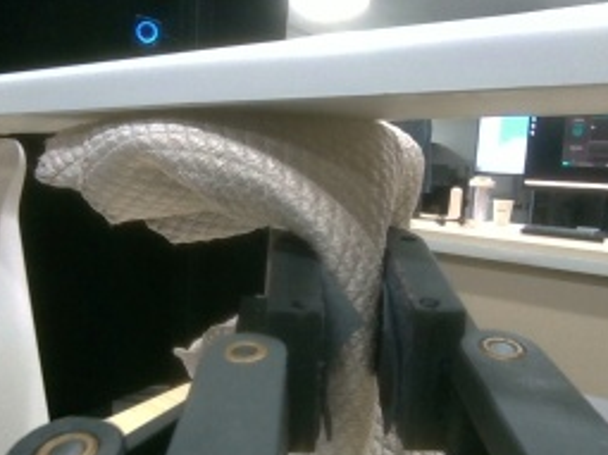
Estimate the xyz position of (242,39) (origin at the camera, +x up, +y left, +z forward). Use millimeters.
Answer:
(580, 191, 1598)

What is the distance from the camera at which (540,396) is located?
0.061 m

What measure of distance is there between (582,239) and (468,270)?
1.194ft

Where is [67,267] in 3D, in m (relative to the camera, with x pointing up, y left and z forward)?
(-0.105, 0.608, 1.325)

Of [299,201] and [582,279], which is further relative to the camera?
[582,279]

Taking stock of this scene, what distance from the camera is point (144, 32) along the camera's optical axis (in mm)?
1414

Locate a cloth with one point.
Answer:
[270,187]

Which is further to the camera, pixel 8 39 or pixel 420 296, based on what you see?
pixel 8 39

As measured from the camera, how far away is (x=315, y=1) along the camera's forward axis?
3582 mm

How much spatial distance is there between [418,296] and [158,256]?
4.963 feet

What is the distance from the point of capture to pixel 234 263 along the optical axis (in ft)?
4.983

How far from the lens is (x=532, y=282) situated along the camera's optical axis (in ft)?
5.052

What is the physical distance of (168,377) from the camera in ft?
5.248

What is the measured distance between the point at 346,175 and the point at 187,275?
1.546m

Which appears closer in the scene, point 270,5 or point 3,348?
point 3,348

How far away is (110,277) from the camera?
142.5 centimetres

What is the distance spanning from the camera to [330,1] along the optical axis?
363.8 cm

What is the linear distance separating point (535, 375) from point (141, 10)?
1.549 meters
